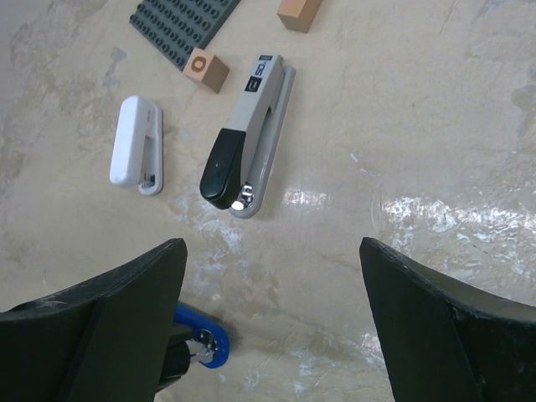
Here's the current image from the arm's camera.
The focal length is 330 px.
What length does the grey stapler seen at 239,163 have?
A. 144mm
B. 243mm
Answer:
A
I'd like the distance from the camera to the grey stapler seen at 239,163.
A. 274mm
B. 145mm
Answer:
A
